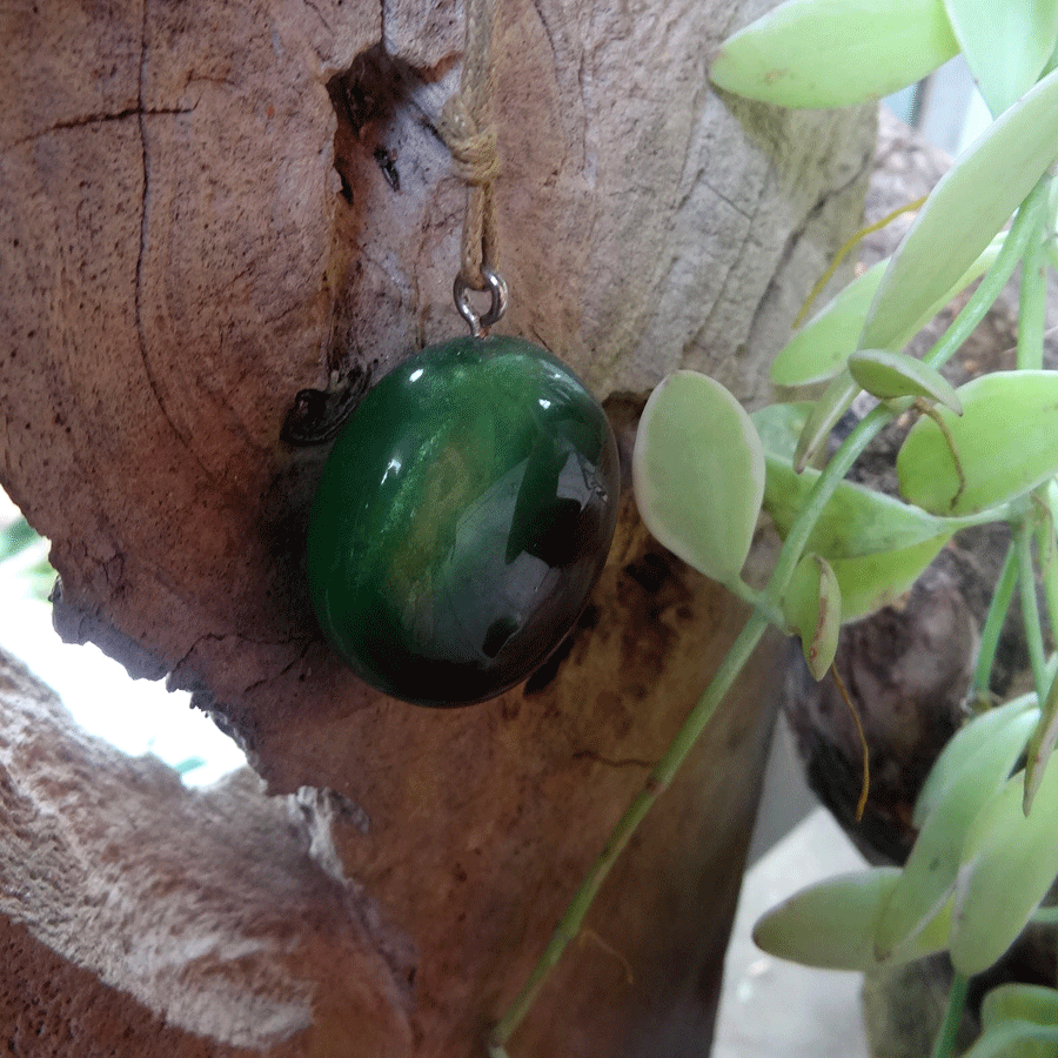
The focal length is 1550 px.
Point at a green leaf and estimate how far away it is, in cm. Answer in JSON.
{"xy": [949, 837], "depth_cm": 15.9}
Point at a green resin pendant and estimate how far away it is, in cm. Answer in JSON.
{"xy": [463, 521], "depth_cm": 13.2}
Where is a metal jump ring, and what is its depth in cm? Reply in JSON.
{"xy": [494, 307], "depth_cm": 14.4}
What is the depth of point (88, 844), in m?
0.15
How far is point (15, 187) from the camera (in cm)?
12.7
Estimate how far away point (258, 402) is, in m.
0.14
